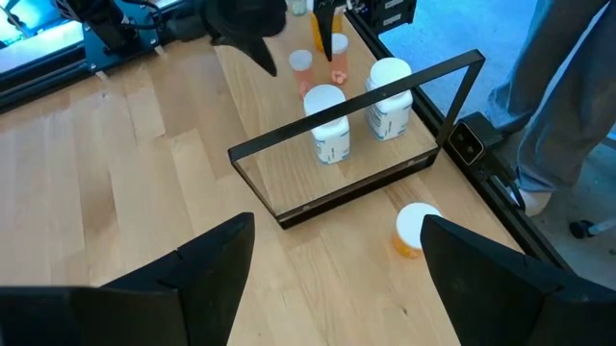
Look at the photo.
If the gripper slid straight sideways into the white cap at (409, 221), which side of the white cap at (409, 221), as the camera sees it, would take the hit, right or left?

left

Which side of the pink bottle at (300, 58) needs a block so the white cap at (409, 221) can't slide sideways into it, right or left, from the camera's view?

right

